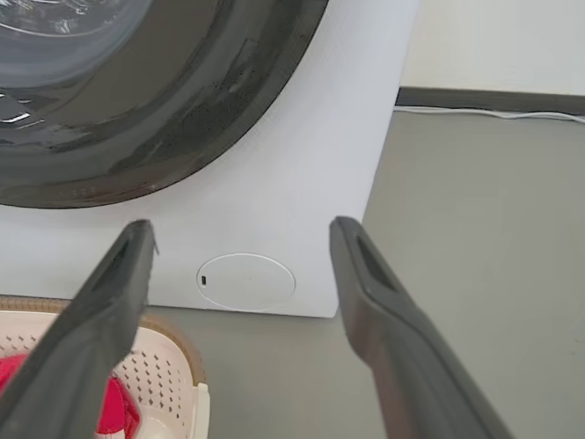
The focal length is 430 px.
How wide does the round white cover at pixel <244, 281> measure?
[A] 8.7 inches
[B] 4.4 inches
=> [B] 4.4 inches
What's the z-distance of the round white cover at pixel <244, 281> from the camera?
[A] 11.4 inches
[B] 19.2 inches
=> [B] 19.2 inches
